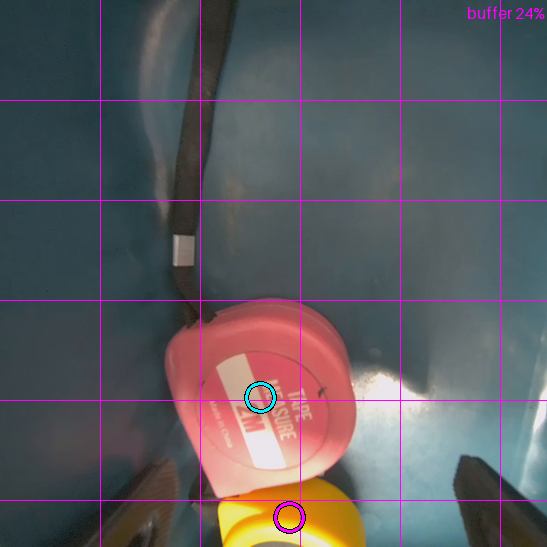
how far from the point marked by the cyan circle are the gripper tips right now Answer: The separation between the fingertips and the point marked by the cyan circle measures 2.1 cm.
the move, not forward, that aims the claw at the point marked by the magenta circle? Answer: The end effector points straight at the point marked by the magenta circle after shifting 0.2 cm to the left and 3.8 cm down.
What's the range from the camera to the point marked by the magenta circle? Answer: The distance from the camera to the point marked by the magenta circle is 11.7 cm.
